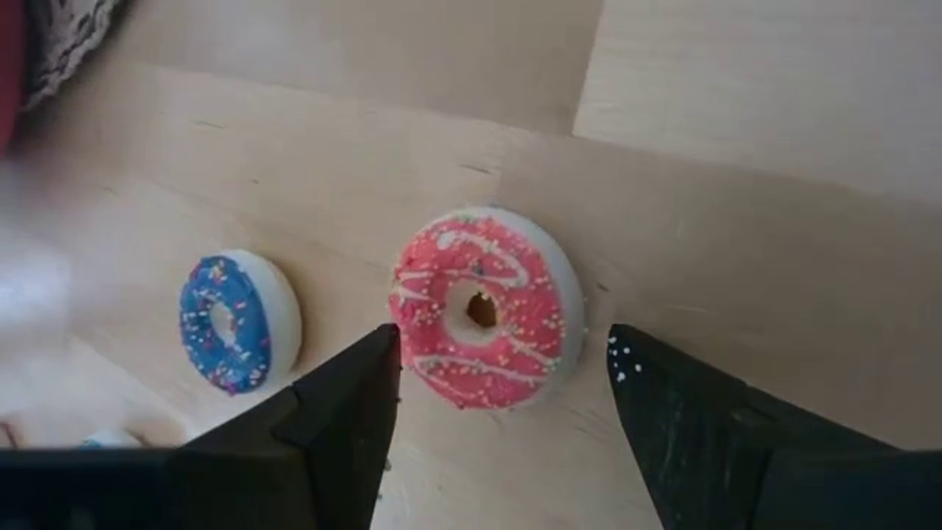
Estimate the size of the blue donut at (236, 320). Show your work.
True size ≈ 4.6 cm
Opposite edges: (222, 252), (256, 389)
Size in pixels = sqrt((256 - 222)^2 + (389 - 252)^2) = 141 px
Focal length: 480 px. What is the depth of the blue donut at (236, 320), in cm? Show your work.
Depth = focal length * true size / size in pixels = 480 * 4.6 / 141 = 15.7 cm
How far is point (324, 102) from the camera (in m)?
0.146
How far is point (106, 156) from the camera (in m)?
0.216
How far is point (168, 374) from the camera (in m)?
0.209
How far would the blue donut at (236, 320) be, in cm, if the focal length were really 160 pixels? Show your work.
Depth = focal length * true size / size in pixels = 160 * 4.6 / 141 = 5.2 cm
